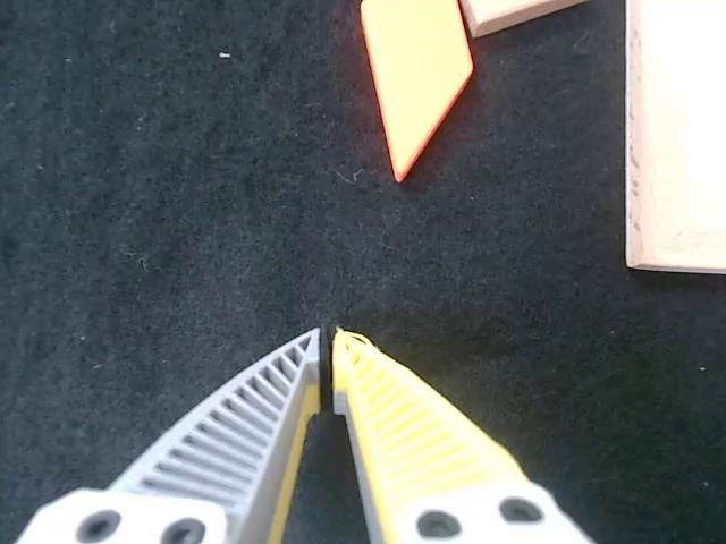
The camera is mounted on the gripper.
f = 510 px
- Compare the depth of the surface at (137, 515) and the orange parallelogram at (415, 75); which is closer to the camera? Reply in plain English.
- That's the surface at (137, 515).
- Compare the depth of the surface at (356, 262) and the surface at (270, 367); which is closer to the camera? Reply in plain English.
- That's the surface at (270, 367).
- Distance of the surface at (329, 70) relative to the orange parallelogram at (415, 75)? Reply in plain English.
- Best guess: 1 inch.
- Calculate the distance from the surface at (708, 32) to the surface at (270, 367). Reply in plain English.
- Looks like 5 inches.
- Please tell me the depth of the surface at (708, 32) as seen from the camera. Reply in plain English.
- Estimated at 5 inches.
